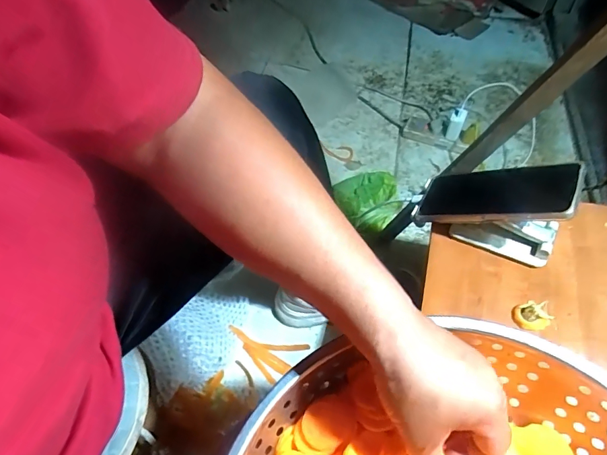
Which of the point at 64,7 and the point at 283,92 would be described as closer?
the point at 64,7

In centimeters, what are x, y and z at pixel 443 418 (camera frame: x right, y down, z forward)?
(8.7, 11.9, 25.1)

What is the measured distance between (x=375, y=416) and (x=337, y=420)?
3.1cm

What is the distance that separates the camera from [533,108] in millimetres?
392

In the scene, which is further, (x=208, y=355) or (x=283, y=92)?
(x=208, y=355)

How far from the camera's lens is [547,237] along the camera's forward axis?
0.449 m

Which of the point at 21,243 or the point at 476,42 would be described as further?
the point at 476,42

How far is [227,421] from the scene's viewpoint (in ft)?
1.977

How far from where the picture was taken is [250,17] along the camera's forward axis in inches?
51.45

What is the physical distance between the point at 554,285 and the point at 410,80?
0.772 metres

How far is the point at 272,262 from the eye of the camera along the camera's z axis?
265 millimetres

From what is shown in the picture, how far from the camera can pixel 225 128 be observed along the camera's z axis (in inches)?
9.55

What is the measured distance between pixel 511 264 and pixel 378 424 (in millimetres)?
257

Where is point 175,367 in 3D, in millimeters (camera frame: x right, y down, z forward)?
(-197, 217, 622)

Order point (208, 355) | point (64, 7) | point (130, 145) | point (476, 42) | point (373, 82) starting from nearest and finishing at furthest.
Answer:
point (64, 7), point (130, 145), point (208, 355), point (373, 82), point (476, 42)

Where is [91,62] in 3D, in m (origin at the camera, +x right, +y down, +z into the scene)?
(-0.097, -0.075, 0.184)

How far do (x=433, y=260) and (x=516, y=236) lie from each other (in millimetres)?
97

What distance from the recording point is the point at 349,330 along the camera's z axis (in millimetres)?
262

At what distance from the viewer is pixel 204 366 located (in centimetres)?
63.1

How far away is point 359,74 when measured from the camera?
3.592 feet

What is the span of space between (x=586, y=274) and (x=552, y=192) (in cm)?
9.7

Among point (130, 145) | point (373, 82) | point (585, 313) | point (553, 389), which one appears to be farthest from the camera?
point (373, 82)

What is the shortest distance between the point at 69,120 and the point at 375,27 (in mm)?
1156
